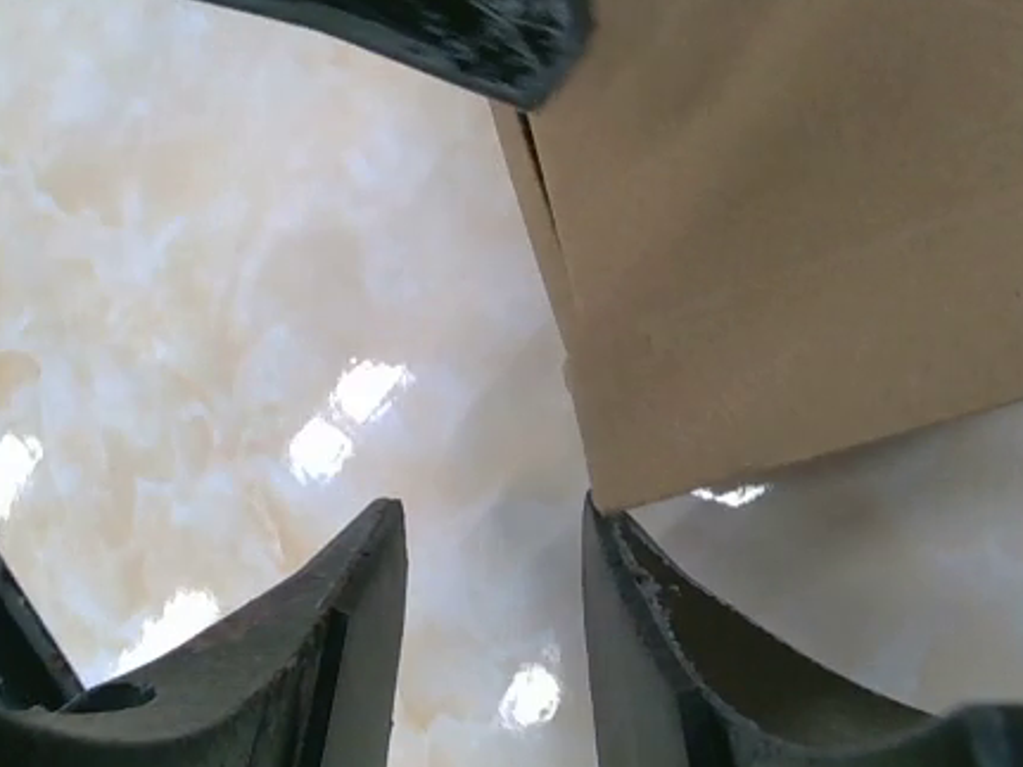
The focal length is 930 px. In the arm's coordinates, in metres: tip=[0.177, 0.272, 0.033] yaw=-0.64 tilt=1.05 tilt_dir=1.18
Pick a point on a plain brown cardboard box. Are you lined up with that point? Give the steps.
Plain brown cardboard box: pixel (905, 150)
Spot straight below the gripper: (547, 520)
Error right in the image ~ 0.064 m
Error up in the image ~ 0.049 m
Image right, in the arm's axes = (cos(yaw), sin(yaw)) = (cos(-0.64), sin(-0.64)) = (0.802, -0.597)
Image up, in the arm's axes = (-sin(yaw), cos(yaw)) = (0.597, 0.802)
Move = error right * image right + error up * image up = 0.064 * (0.802, -0.597) + 0.049 * (0.597, 0.802) = (0.081, 0.001) m
Goal = tip + move = (0.177, 0.272) + (0.081, 0.001) = (0.258, 0.273) m
Length of the move = sqrt(0.081**2 + 0.001**2) = 0.081 m
Lined up (within 0.02 m)? 0.081 >= 0.02, so no
